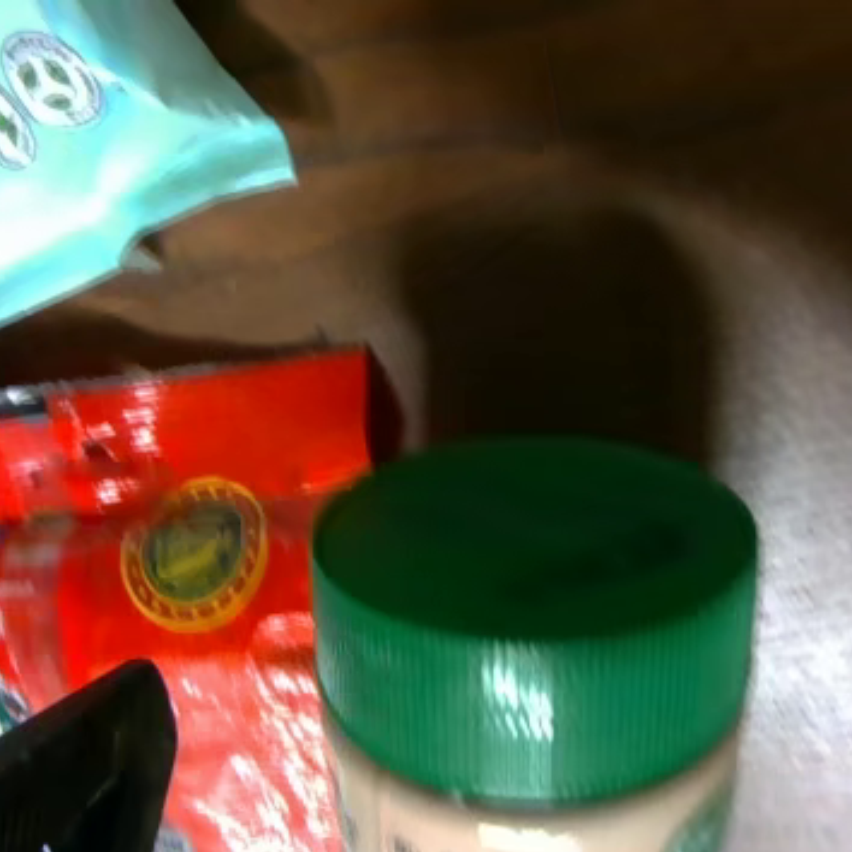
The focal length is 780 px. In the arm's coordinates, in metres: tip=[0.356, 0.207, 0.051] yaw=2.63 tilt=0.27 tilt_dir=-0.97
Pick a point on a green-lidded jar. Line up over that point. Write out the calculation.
Green-lidded jar: at (533, 600)
Where the gripper would land: (535, 716)
Gap right in the picture ≈ -0.002 m
Gap up in the picture ≈ 0.014 m
Picture right, in the arm's axes = (cos(yaw), sin(yaw)) = (cos(2.63), sin(2.63)) = (-0.872, 0.490)
Picture up, in the arm's axes = (-sin(yaw), cos(yaw)) = (-0.490, -0.872)
Move = gap right * picture right + gap up * picture up = -0.002 * (-0.872, 0.490) + 0.014 * (-0.490, -0.872) = (-0.005, -0.013) m
Target = tip + move = (0.356, 0.207) + (-0.005, -0.013) = (0.351, 0.194) m
Length of the move = sqrt((-0.005)^2 + (-0.013)^2) = 0.014 m
Lined up to begin with (within 0.02 m)? 0.014 < 0.02, so yes
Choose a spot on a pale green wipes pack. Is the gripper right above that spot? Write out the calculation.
Pale green wipes pack: at (39, 121)
Where the gripper would land: (535, 716)
Gap right in the picture ≈ -0.084 m
Gap up in the picture ≈ 0.071 m
Picture right, in the arm's axes = (cos(yaw), sin(yaw)) = (cos(2.63), sin(2.63)) = (-0.872, 0.490)
Picture up, in the arm's axes = (-sin(yaw), cos(yaw)) = (-0.490, -0.872)
Move = gap right * picture right + gap up * picture up = -0.084 * (-0.872, 0.490) + 0.071 * (-0.490, -0.872) = (0.038, -0.103) m
Target = tip + move = (0.356, 0.207) + (0.038, -0.103) = (0.394, 0.104) m
Length of the move = sqrt(0.038^2 + (-0.103)^2) = 0.110 m
Lined up (within 0.02 m)? 0.110 >= 0.02, so no
